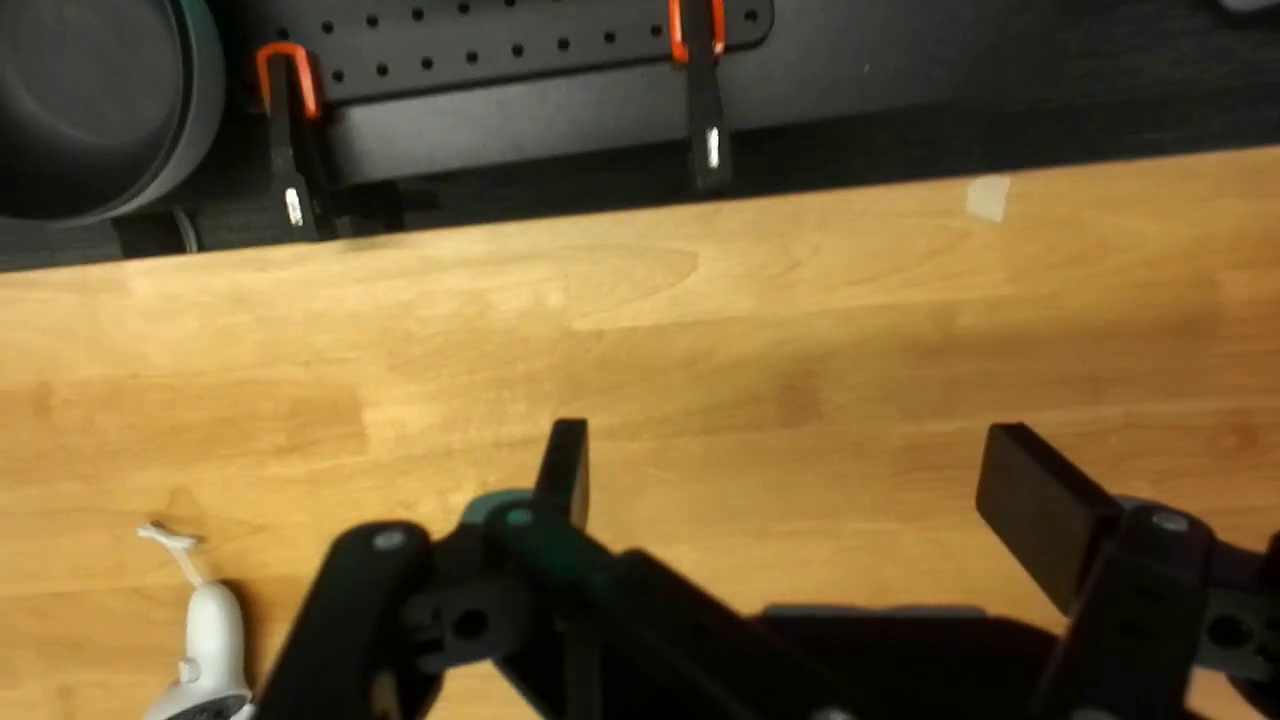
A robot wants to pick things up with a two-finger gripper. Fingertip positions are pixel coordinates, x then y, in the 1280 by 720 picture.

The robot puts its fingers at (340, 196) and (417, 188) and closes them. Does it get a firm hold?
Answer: No

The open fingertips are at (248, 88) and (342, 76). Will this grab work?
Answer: No

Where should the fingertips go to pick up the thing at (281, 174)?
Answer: [[257, 179], [369, 182]]

